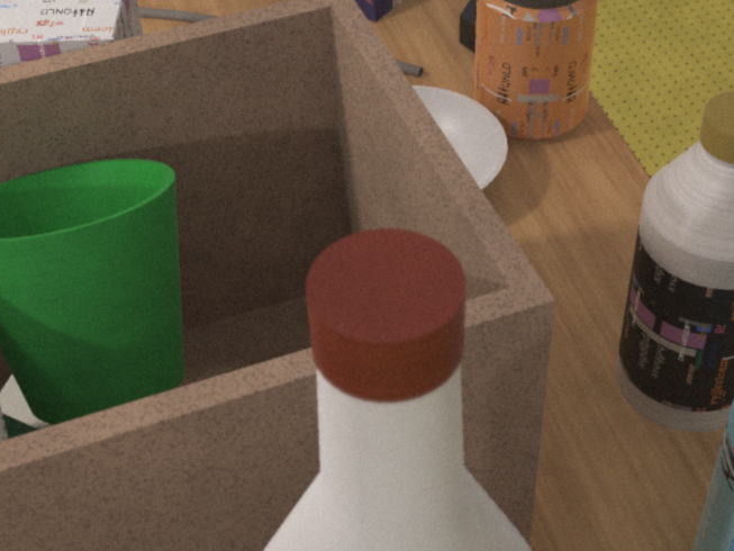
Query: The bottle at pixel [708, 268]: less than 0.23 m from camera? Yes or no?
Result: no
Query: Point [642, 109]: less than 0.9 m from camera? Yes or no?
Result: no
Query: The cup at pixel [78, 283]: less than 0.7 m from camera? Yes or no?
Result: yes
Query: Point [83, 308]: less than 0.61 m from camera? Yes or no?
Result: yes
